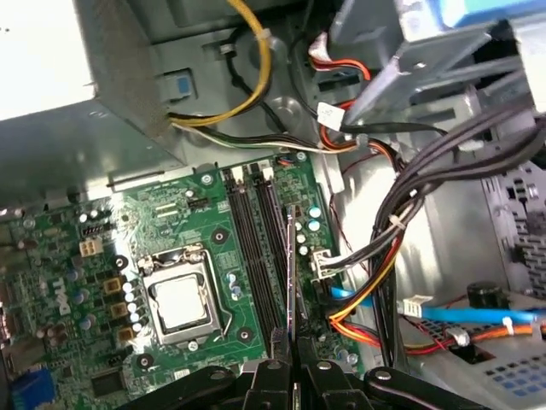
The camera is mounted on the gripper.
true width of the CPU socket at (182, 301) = 0.048 m.
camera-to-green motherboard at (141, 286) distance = 0.245 m.
